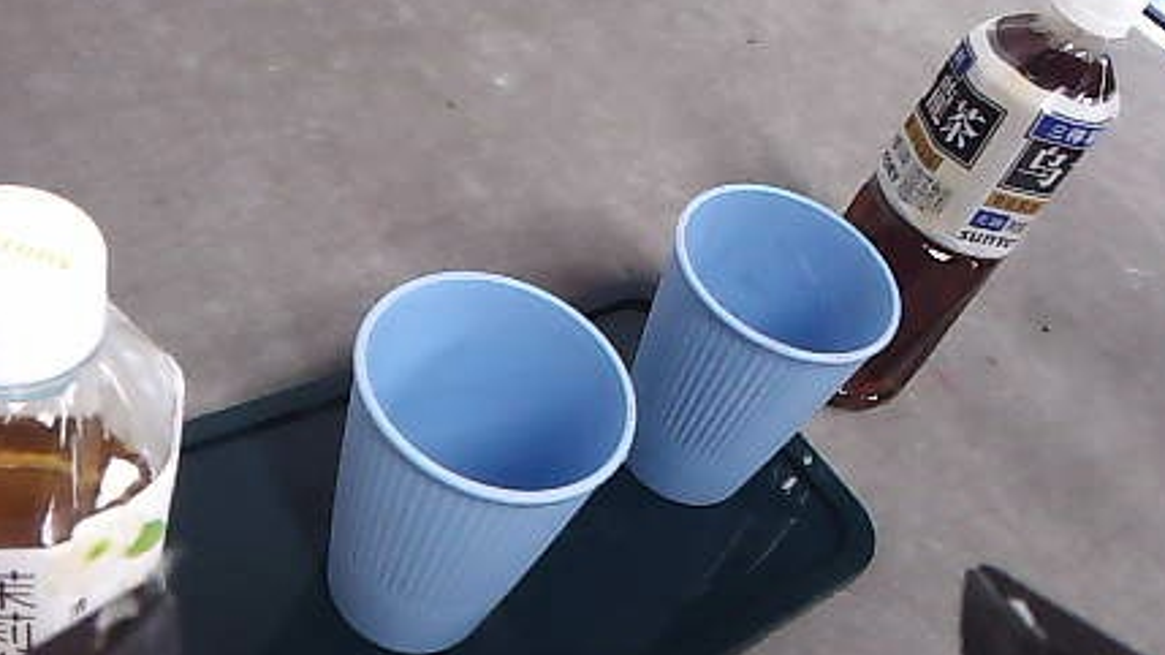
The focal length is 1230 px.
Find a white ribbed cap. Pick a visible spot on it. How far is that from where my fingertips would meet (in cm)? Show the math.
Where the fingertips would meet: pixel (581, 611), depth ≈ 12.3 cm
White ribbed cap: pixel (4, 259), depth ≈ 19.7 cm
Ahead = object depth - fingertip depth = 19.7 - 12.3 = 7.4 cm
Right of the fingertips ≈ -9.1 cm
Down from the fingertips ≈ -3.8 cm
Distance = √(ahead² + right² + down²) = √(7.4² + (-9.1)² + (-3.8)²) = 12.3 cm
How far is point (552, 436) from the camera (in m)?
0.395
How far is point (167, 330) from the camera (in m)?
0.467
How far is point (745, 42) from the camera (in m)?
0.751
